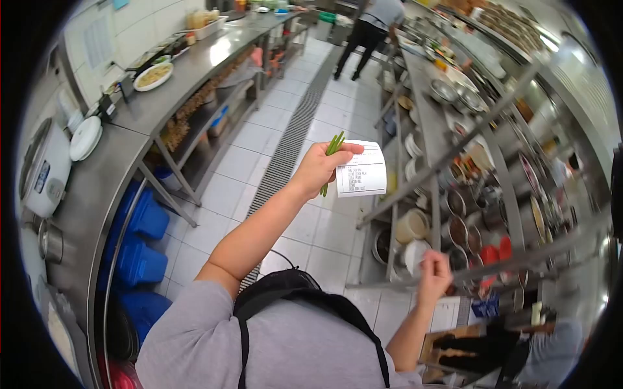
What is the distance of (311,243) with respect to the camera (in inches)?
54.70

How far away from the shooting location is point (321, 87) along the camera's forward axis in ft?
7.454

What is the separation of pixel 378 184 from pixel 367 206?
1.363 meters

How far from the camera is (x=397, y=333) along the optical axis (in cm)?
32.6

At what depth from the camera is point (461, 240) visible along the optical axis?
1.902 ft

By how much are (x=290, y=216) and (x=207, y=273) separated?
0.552 ft

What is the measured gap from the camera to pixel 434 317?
1.376 meters

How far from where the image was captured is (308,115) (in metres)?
1.991

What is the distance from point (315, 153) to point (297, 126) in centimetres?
171.9

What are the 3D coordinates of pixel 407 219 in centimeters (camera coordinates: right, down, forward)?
(41.0, 12.9, 88.5)

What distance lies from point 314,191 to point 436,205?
597 millimetres

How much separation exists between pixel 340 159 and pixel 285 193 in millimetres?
95

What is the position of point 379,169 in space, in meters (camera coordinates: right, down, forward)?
(0.091, -0.036, 0.305)

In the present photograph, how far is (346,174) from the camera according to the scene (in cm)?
30.9

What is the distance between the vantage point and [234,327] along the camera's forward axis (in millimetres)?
162

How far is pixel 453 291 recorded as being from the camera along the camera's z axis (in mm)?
823

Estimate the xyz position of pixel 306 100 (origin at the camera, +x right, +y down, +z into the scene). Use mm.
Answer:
(-175, -1041, 2089)

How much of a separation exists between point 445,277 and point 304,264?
1.165m
